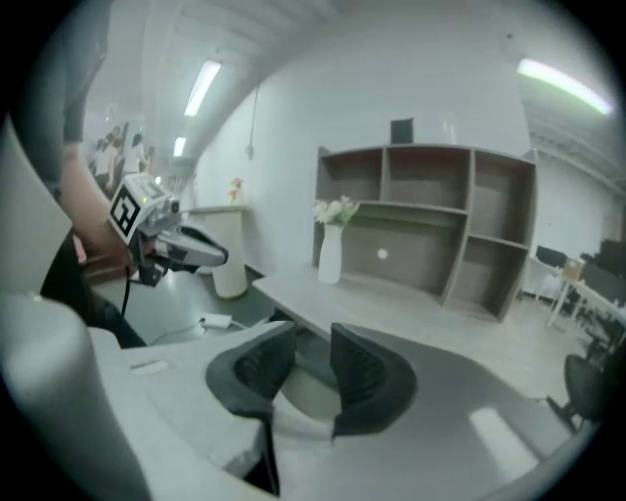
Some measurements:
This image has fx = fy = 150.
depth of the spot at (x=201, y=230):
230 millimeters
farther from lens, the spot at (x=212, y=259) or the spot at (x=312, y=292):
the spot at (x=312, y=292)
the spot at (x=201, y=230) → the spot at (x=185, y=301) length:
1422 millimeters
nearer of the spot at (x=442, y=199) and the spot at (x=290, y=244):
the spot at (x=442, y=199)
farther item, the spot at (x=185, y=301) vs the spot at (x=421, y=238):
the spot at (x=185, y=301)
distance the spot at (x=421, y=238) to the spot at (x=442, y=199):
195 millimeters
distance from the spot at (x=290, y=244) to the spot at (x=312, y=292):
669 millimeters
